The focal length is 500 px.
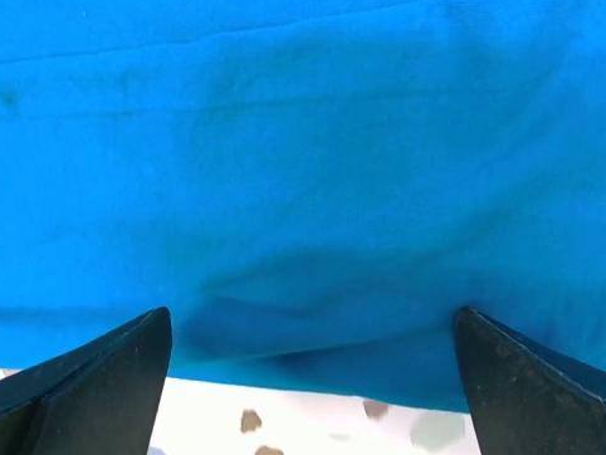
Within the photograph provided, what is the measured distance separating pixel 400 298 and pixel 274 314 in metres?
0.04

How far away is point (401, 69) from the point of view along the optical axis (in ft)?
0.42

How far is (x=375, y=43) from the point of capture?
128mm

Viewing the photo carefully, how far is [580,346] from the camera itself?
135 mm

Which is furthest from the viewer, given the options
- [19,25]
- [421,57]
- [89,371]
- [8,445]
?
[19,25]

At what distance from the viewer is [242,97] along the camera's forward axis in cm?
14.1

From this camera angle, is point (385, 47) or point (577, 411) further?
point (385, 47)

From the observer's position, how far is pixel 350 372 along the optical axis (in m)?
0.16

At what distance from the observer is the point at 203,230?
0.501 feet

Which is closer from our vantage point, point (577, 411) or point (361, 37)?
point (577, 411)

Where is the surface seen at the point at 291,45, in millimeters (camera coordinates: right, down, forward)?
(-3, -48, 134)

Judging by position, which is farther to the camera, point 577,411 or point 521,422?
point 521,422

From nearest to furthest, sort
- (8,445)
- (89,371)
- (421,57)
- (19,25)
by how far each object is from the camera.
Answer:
(8,445) < (89,371) < (421,57) < (19,25)

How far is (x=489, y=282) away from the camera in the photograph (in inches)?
5.45

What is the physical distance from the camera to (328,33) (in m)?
0.13

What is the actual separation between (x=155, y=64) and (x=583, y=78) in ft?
0.37

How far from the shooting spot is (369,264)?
0.14 metres

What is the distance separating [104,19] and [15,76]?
36 mm

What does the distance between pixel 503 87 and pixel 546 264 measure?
49 millimetres

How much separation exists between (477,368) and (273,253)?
0.07 meters

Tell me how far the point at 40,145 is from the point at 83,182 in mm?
18

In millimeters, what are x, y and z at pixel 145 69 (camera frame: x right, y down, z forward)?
(-45, -45, 146)

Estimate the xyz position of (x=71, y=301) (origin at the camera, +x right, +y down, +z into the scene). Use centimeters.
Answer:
(-8.1, 2.6, 17.2)
